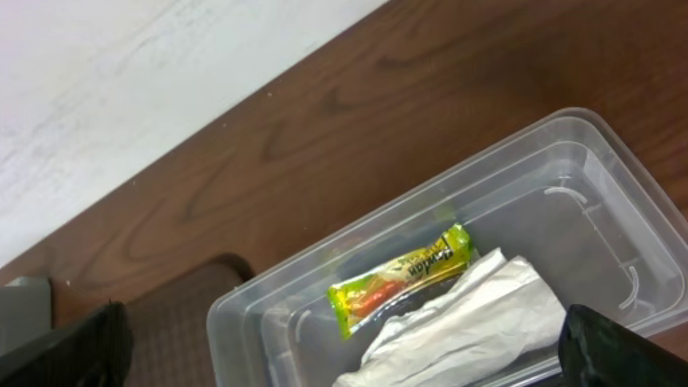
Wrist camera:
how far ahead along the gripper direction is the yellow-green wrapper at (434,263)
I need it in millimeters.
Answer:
224 millimeters
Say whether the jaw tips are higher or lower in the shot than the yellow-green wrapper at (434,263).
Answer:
lower
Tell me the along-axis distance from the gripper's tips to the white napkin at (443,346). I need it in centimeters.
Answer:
18 centimeters
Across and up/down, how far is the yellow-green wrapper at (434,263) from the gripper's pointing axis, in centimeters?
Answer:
right 8 centimeters, then down 14 centimeters
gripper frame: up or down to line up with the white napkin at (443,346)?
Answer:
down
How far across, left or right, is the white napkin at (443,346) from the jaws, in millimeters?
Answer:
right 78 millimeters
